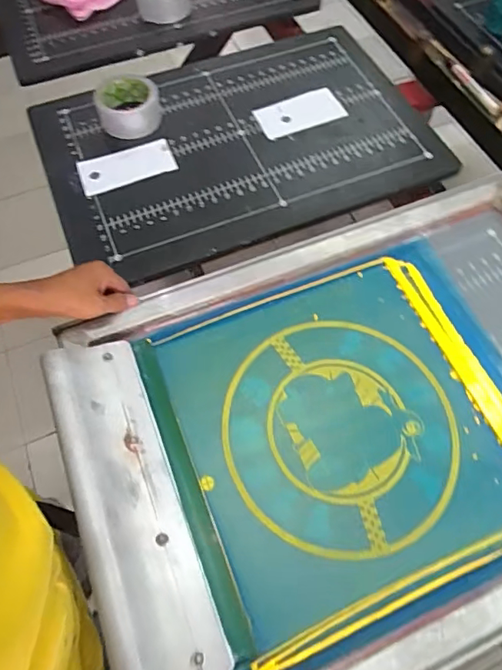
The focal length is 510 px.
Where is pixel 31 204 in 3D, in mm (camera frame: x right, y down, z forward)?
(-869, -520, 1982)

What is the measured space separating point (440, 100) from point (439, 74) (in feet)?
0.15

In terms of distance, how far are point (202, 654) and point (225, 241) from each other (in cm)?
47.9

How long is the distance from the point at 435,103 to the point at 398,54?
129 mm

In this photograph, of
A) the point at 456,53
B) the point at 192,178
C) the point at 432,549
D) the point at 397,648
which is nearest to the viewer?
the point at 397,648

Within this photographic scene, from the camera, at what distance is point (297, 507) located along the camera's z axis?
566 millimetres

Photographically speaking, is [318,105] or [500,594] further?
[318,105]

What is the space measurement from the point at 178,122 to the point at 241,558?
0.66m

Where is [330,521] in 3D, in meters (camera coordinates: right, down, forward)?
(0.084, 0.193, 0.560)

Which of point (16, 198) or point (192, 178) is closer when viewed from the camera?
point (192, 178)

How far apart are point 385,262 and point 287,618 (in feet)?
1.44

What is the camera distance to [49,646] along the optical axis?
1.237ft

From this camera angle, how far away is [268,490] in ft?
1.88

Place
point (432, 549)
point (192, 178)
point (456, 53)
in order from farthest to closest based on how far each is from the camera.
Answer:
point (456, 53) > point (192, 178) > point (432, 549)

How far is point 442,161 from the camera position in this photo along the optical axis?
31.41 inches

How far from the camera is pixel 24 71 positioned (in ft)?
3.11

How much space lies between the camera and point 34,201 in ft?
6.50

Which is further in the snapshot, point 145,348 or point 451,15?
point 451,15

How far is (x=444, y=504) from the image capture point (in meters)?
0.57

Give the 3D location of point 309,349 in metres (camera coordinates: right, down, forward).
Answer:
(0.072, 0.016, 0.645)

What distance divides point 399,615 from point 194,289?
1.362ft

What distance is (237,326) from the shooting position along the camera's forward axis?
0.66 metres

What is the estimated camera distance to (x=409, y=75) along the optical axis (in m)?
0.90
